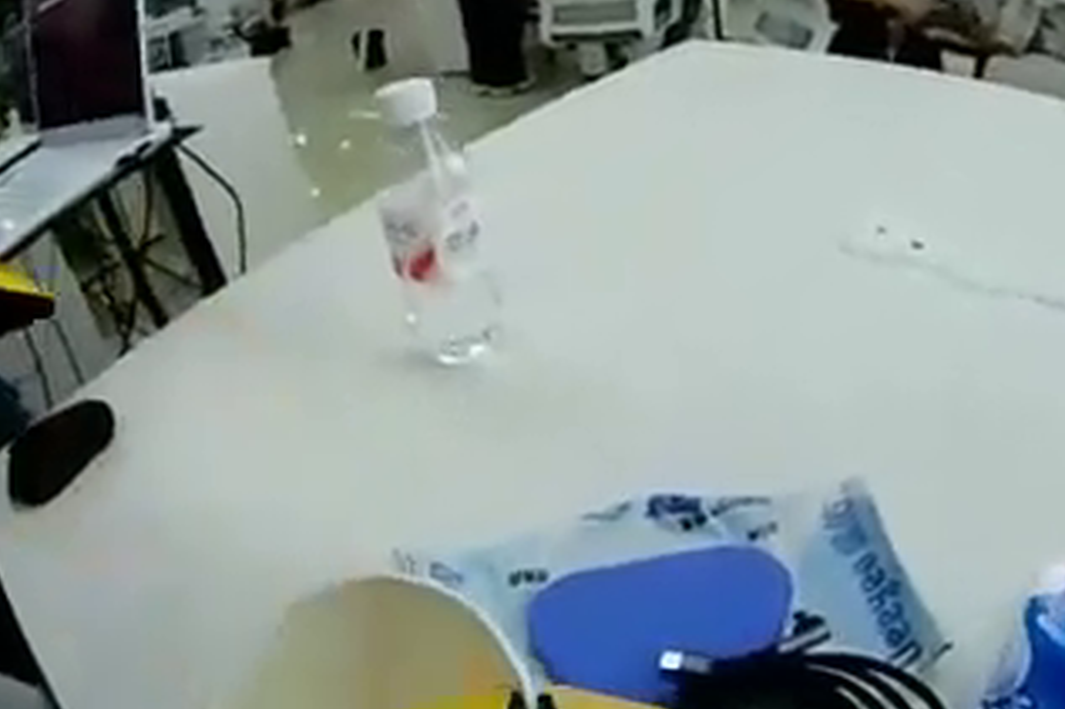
Which one is farther, camera-wise: the paper cup at (x=364, y=653) or the bottle at (x=431, y=223)?
a: the bottle b: the paper cup
a
Looking at the picture, what's the actual width of the bottle at (x=431, y=223)?
a: 35 cm b: 19 cm c: 10 cm d: 6 cm
d
How far from the bottle at (x=431, y=223) is the paper cup at (x=364, y=653)?
a: 29 cm b: 71 cm c: 45 cm
a
